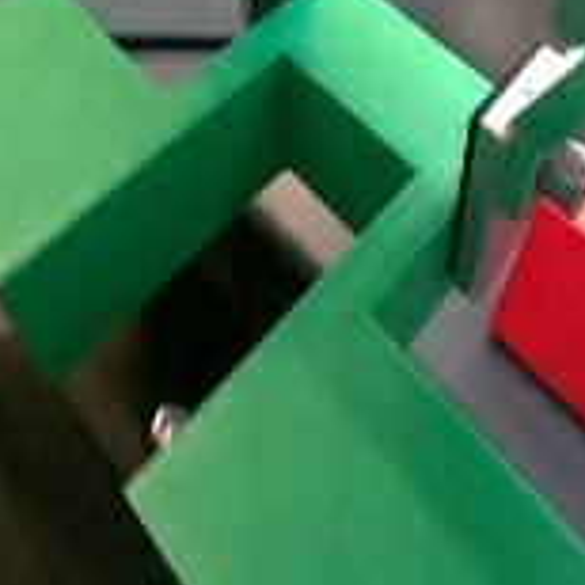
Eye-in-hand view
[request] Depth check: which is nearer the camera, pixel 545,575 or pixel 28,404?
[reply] pixel 545,575
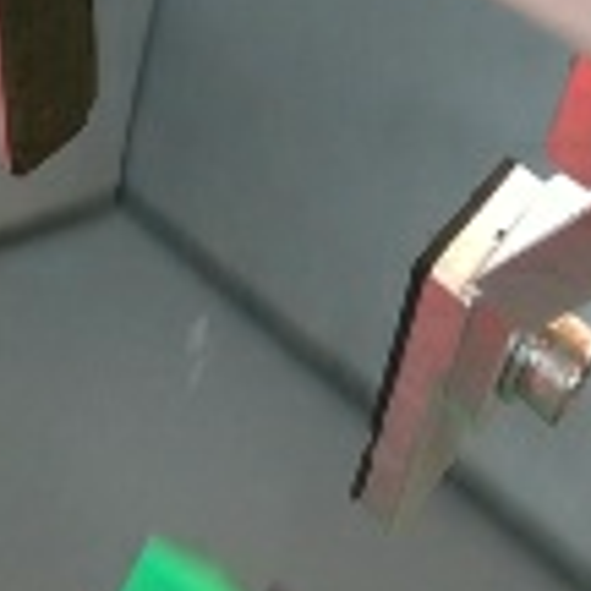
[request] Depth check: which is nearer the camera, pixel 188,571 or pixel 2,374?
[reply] pixel 188,571
